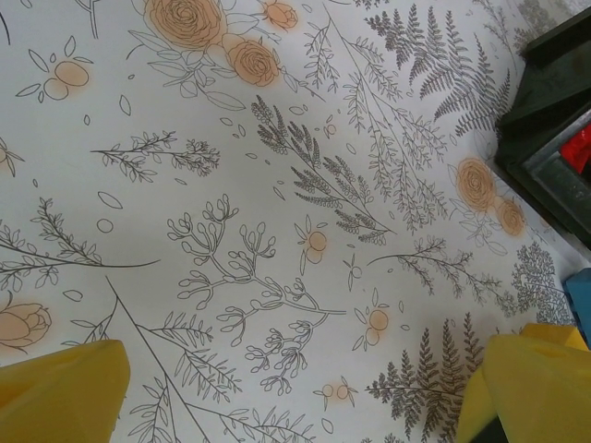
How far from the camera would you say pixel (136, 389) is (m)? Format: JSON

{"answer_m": 0.146}

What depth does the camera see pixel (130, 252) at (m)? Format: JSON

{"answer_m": 0.156}

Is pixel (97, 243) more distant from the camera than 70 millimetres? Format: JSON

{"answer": true}

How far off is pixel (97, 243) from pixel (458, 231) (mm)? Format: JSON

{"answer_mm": 214}

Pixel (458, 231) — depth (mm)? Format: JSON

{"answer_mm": 243}

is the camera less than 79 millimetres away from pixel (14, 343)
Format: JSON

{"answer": false}

